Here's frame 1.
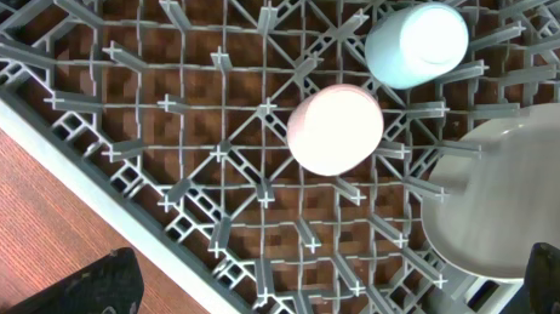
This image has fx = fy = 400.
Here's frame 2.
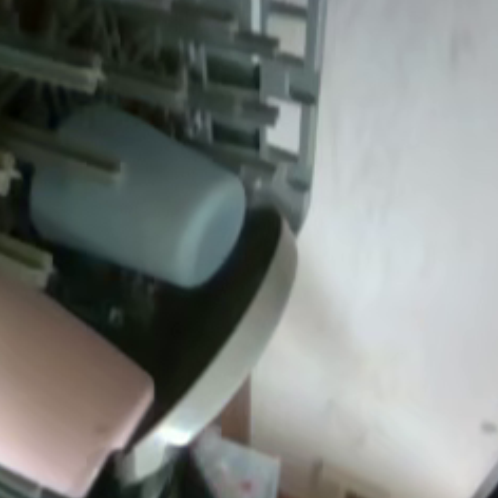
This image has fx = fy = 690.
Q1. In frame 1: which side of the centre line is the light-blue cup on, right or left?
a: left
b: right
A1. b

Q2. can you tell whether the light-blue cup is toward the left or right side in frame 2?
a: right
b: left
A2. b

